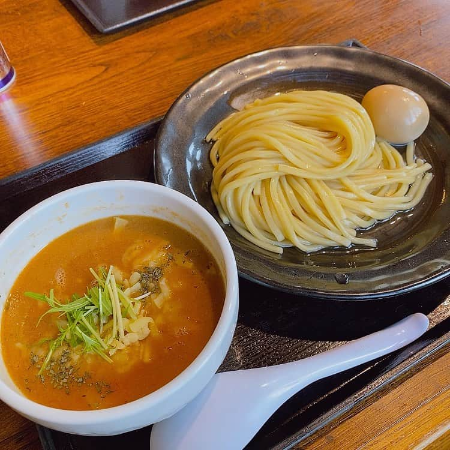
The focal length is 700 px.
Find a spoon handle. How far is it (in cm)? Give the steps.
Position in the image: (348, 354)
Endpoints: (279, 383), (428, 322)
Apparent span = sqrt((428 - 279)^2 + (383 - 322)^2) = 161 px
Actual span ≈ 10.1 cm
Depth = focal length * actual span / apparent span = 700 * 10.1 / 161 = 43.9 cm
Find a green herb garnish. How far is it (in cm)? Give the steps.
Position in the image: (90, 316)
Endpoints: (39, 370), (125, 294)
Apparent span = sqrt((125 - 39)^2 + (370 - 294)^2) = 115 px
Actual span ≈ 6.7 cm
Depth = focal length * actual span / apparent span = 700 * 6.7 / 115 = 40.8 cm
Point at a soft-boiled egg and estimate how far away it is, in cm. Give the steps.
Position in the image: (396, 113)
Endpoints: (366, 93), (423, 131)
Apparent span = sqrt((423 - 366)^2 + (131 - 93)^2) = 69 px
Actual span ≈ 5.7 cm
Depth = focal length * actual span / apparent span = 700 * 5.7 / 69 = 57.8 cm
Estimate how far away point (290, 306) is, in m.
0.506
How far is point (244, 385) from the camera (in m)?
0.433
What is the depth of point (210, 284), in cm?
42.6
